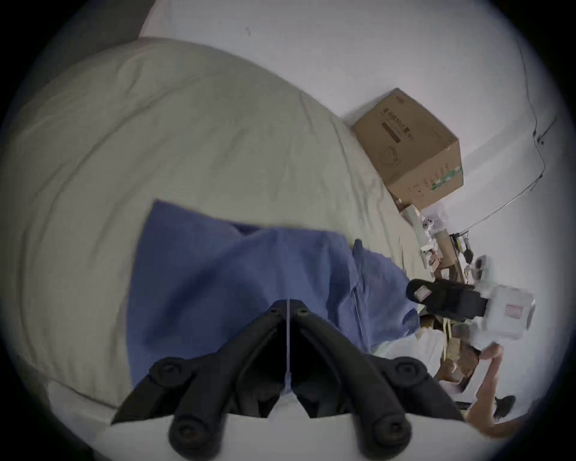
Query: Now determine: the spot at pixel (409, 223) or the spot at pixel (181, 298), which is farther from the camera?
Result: the spot at pixel (409, 223)
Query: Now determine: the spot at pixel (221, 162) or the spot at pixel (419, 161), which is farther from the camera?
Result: the spot at pixel (419, 161)
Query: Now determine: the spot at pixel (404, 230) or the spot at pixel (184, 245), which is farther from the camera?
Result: the spot at pixel (404, 230)
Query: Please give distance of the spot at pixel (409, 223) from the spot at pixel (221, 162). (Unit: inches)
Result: 38.0 inches
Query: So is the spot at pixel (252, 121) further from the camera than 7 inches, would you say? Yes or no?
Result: yes
